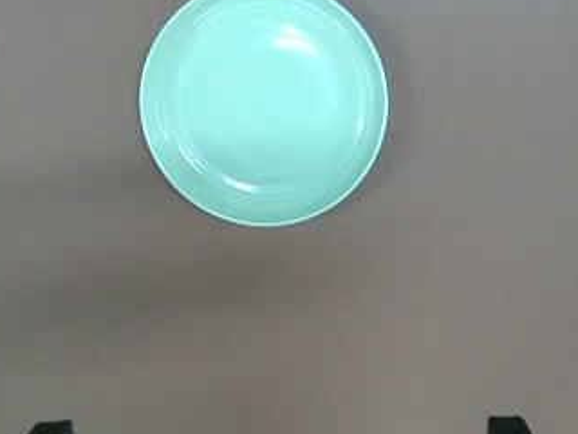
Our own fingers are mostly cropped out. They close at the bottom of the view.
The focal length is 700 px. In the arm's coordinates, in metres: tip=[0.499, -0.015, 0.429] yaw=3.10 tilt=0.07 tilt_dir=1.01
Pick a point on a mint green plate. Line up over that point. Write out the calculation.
Mint green plate: at (264, 84)
Going straight down, the gripper lands at: (327, 157)
Gap right in the picture ~ -0.052 m
Gap up in the picture ~ 0.061 m
Picture right, in the arm's axes = (cos(yaw), sin(yaw)) = (cos(3.10), sin(3.10)) = (-0.999, 0.042)
Picture up, in the arm's axes = (-sin(yaw), cos(yaw)) = (-0.042, -0.999)
Move = gap right * picture right + gap up * picture up = -0.052 * (-0.999, 0.042) + 0.061 * (-0.042, -0.999) = (0.049, -0.063) m
Goal = tip + move = (0.499, -0.015) + (0.049, -0.063) = (0.548, -0.078) m
Length of the move = sqrt(0.049**2 + (-0.063)**2) = 0.080 m
Lined up before the move (within 0.02 m)? 0.080 >= 0.02, so no
